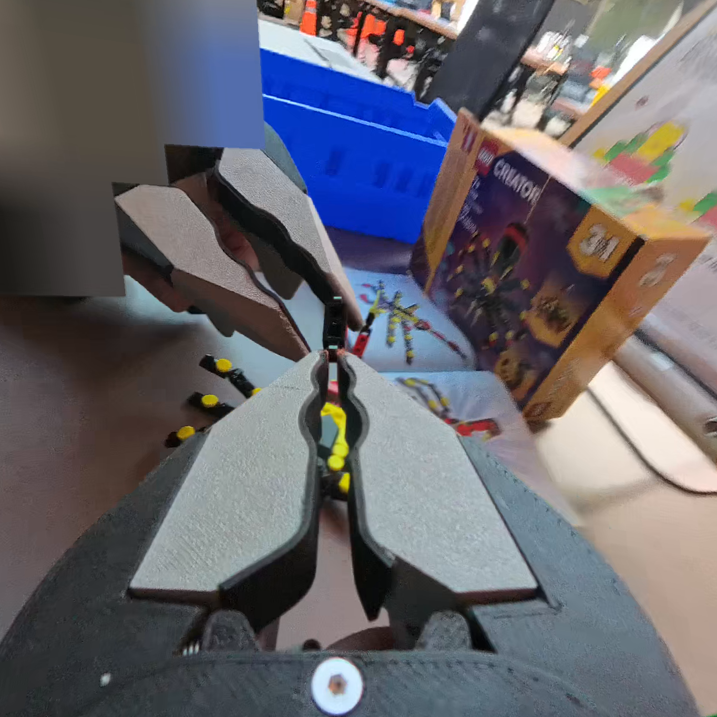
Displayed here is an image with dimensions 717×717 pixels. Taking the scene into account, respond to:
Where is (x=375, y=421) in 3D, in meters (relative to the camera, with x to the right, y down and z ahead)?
(0.004, 0.015, 0.100)

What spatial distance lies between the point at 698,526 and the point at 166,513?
334mm

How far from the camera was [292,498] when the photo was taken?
77mm

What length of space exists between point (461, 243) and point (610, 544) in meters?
0.231

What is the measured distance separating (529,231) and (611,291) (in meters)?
0.070

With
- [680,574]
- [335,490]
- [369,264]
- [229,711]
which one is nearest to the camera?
[229,711]

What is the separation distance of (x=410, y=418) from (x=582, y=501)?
0.219 meters

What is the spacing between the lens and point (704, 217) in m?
0.295

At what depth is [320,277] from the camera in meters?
0.176

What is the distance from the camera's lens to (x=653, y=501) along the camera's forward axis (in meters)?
0.283

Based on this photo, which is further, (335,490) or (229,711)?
(335,490)

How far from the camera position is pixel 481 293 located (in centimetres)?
32.6

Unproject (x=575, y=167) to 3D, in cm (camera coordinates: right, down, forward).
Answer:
(13.3, -11.6, 28.2)

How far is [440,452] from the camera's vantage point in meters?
0.091

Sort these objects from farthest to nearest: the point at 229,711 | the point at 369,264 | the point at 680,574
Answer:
the point at 369,264
the point at 680,574
the point at 229,711

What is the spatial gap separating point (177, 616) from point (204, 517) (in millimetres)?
18

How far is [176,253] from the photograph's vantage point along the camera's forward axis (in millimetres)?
165

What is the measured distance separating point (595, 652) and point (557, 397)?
0.849 ft

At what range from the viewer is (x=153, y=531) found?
0.068 m

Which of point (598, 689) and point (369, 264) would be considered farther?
point (369, 264)

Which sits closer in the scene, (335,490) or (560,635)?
(560,635)

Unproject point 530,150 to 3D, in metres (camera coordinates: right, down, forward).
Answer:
(0.109, -0.133, 0.294)

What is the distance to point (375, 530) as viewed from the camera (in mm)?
72
